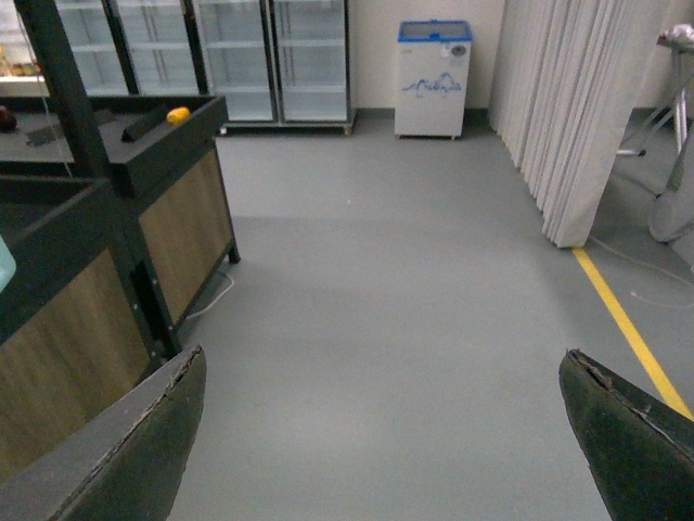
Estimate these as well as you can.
(1) Would you say the curtain at (x=575, y=110) is behind pixel (x=608, y=380), depth-wise, from the camera's view?
Solution: Yes.
(2) Guess how far pixel (x=71, y=371) is from the lens. Give it in cm. Use a full sentence.
Solution: Looking through the camera, pixel (x=71, y=371) is about 90.6 cm away.
(3) Taking 16 cm as the threshold, is pixel (x=190, y=358) beyond it from the camera?
Solution: No.
(4) Farther one, pixel (x=630, y=415) or pixel (x=130, y=206)? Use a full sentence.
Solution: Between pixel (x=630, y=415) and pixel (x=130, y=206), the one lying at greater depth is pixel (x=130, y=206).
(5) Can you tell how far pixel (x=104, y=293) is from the camera? Give it in cm. Use a full sentence.
Solution: The camera sees pixel (x=104, y=293) at a depth of 100.8 cm.
(6) If you stretched a string from pixel (x=594, y=381) straight to pixel (x=104, y=293), how long would it be? Give it in cm. Use a full sentence.
Solution: The straight-line distance between pixel (x=594, y=381) and pixel (x=104, y=293) is 111.2 cm.
